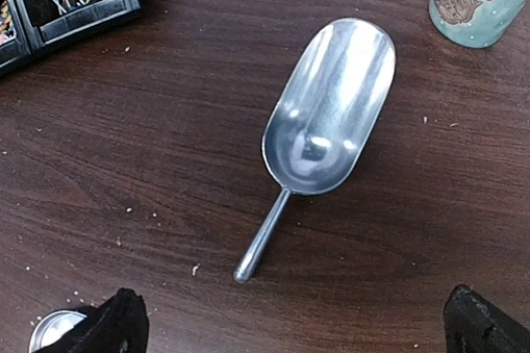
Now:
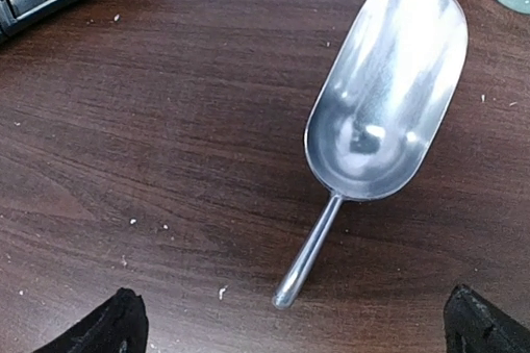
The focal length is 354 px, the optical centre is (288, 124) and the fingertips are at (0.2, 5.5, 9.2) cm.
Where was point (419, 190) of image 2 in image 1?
[362, 193]
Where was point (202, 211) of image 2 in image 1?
[184, 203]
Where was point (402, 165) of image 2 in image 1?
[340, 168]
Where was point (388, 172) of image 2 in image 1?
[330, 174]
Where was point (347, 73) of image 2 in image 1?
[297, 95]
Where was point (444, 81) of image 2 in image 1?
[374, 102]
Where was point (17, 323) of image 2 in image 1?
[20, 294]
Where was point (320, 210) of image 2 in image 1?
[273, 201]
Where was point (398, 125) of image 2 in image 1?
[340, 137]
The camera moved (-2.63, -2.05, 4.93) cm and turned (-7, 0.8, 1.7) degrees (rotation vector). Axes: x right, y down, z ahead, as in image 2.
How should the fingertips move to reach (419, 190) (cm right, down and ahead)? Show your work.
Same point in image 1: (362, 193)
Lens distortion: too large to triangulate
Depth ≈ 18.8 cm
Right of the camera ≈ 7.4 cm
Down from the camera ≈ 3.7 cm
Offset = (right, down, depth) − fingertips = (7.4, 3.7, 18.8) − (0.2, 5.5, 9.2) = (7.2, -1.8, 9.6) cm
Between the fingers? no
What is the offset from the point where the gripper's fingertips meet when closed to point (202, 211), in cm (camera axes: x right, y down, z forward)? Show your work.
Same point in image 1: (184, 203)
Lens distortion: small
Corrected for the turn = (184, 203) rotated by (7, -0.8, -1.7) degrees = (182, 162)
Shift in y = 162 − 211 = -49 px
Pixels from centre = 162 − 124 = 38 px
Depth = (focal length × move down − pixels from centre × move ahead) ÷ shift = (354 × (-2.05) − 38 × 4.93) ÷ (-49) = (-725.7 − 187.34) ÷ (-49) = -913.04 ÷ (-49) = 18.6 cm
Right of the camera ≈ -4.7 cm
Down from the camera ≈ 4.8 cm
Offset = (right, down, depth) − fingertips = (-4.7, 4.8, 18.6) − (0.2, 5.5, 9.2) = (-4.9, -0.7, 9.4) cm
Between the fingers? no
